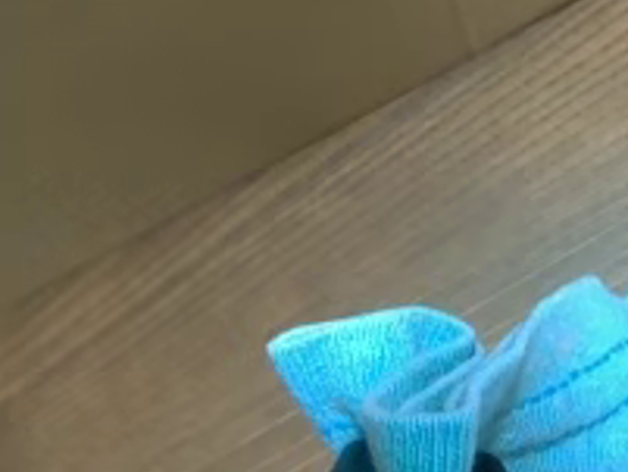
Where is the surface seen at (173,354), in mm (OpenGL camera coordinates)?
(-66, -56, -510)

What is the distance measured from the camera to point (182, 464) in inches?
19.31

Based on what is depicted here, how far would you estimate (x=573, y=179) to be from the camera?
18.80 inches

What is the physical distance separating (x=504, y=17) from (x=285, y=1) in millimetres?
139

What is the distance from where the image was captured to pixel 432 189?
0.50 meters

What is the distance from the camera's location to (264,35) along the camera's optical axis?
420mm

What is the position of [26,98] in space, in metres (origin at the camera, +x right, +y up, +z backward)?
(-0.106, 0.052, -0.391)

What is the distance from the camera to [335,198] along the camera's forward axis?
0.51m

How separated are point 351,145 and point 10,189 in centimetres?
16.6

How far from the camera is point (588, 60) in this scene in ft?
1.62

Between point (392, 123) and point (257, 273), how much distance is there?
0.10 m

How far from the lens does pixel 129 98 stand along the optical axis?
1.375ft

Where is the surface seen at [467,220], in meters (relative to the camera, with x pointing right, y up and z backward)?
(0.075, 0.008, -0.487)

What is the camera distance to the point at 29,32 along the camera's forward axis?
0.36m

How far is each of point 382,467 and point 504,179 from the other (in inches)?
16.27

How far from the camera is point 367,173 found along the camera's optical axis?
20.12 inches

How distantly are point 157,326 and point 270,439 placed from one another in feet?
0.27

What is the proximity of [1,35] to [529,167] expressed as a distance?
9.88 inches
